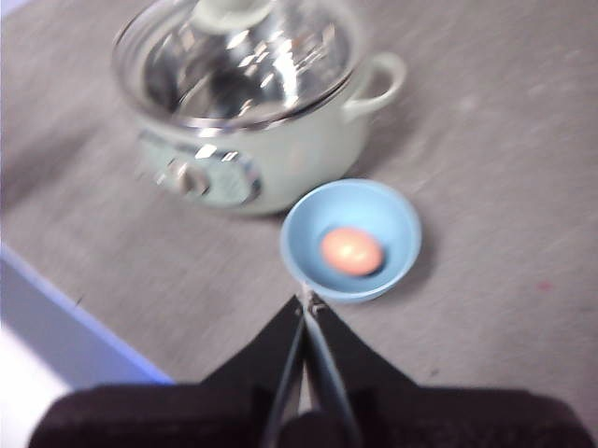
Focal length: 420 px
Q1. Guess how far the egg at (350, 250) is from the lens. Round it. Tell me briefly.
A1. 15 inches or so.

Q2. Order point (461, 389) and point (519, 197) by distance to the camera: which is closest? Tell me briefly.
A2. Point (461, 389) is closer.

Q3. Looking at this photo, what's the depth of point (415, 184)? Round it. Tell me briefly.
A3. Point (415, 184) sits about 18 inches away.

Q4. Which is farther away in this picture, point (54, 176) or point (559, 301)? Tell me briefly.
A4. Point (54, 176) is the more distant one.

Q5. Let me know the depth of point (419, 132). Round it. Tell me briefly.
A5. Depth: 20 inches.

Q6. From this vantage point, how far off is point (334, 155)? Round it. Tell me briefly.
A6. The camera is 16 inches from point (334, 155).

